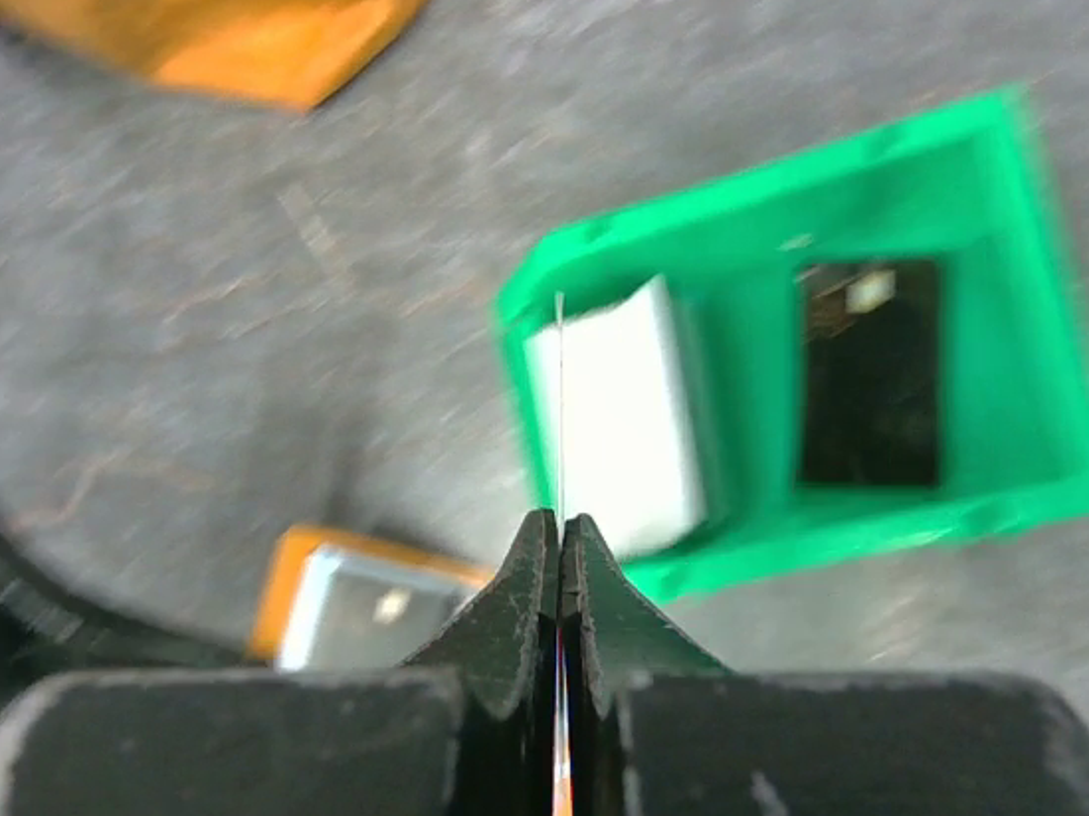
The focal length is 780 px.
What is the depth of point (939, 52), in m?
0.294
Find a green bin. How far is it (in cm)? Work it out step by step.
Pixel: (945, 185)
Opposite edges: (747, 170), (851, 557)
Size in the image = √((851 − 747)² + (557 − 170)²) = 401 px
True size ≈ 12.1 cm
Depth = focal length × true size / size in the image = 780 × 12.1 / 401 = 23.5 cm
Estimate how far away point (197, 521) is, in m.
0.381
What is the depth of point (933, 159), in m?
0.237
